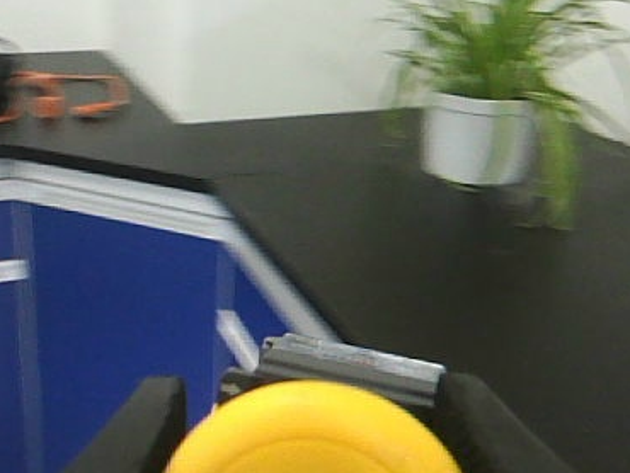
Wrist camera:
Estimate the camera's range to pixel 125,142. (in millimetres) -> About 1377 millimetres
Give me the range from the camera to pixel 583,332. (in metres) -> About 0.818 metres
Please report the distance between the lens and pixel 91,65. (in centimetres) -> About 190.8 centimetres
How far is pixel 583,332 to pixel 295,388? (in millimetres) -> About 764 millimetres
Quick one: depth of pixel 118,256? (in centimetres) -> About 132.6 centimetres
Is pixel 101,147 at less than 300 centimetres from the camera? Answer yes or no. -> Yes
